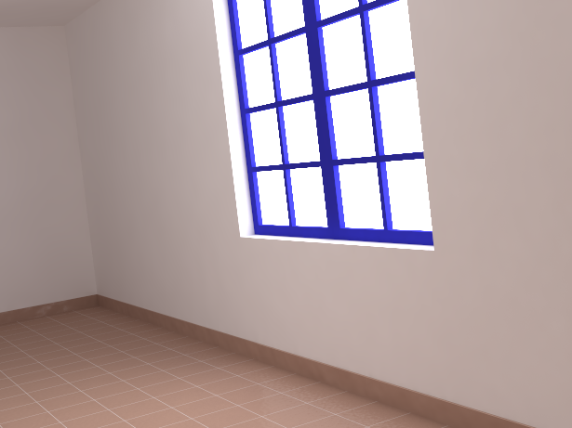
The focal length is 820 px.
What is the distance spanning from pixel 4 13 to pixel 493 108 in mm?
4747

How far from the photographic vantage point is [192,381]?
4478 mm

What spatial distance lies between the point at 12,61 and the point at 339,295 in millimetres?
4366

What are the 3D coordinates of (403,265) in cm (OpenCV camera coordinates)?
(49, 21, 347)

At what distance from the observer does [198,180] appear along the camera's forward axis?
204 inches

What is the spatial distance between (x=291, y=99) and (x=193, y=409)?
1.62 meters

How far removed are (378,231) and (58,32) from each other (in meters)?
4.54

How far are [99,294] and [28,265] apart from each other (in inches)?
26.0

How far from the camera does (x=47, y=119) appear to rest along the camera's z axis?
717 cm

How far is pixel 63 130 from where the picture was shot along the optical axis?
724 cm

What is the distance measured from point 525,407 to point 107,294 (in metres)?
4.82

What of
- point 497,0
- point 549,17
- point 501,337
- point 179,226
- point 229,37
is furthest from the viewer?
point 179,226

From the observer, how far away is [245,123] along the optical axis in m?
4.73

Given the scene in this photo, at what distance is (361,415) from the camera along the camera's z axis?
11.8 feet

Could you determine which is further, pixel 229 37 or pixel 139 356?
pixel 139 356

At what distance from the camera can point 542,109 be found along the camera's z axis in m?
2.69

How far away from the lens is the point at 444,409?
132 inches

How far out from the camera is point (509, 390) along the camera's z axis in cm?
302

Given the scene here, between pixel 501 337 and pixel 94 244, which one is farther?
pixel 94 244

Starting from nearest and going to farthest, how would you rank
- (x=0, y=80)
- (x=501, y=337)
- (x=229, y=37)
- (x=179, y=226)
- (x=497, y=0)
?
(x=497, y=0), (x=501, y=337), (x=229, y=37), (x=179, y=226), (x=0, y=80)

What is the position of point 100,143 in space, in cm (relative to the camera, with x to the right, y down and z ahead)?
(-152, -58, 677)

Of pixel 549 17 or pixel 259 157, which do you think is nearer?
pixel 549 17

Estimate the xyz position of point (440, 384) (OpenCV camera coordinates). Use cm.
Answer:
(63, 69, 337)
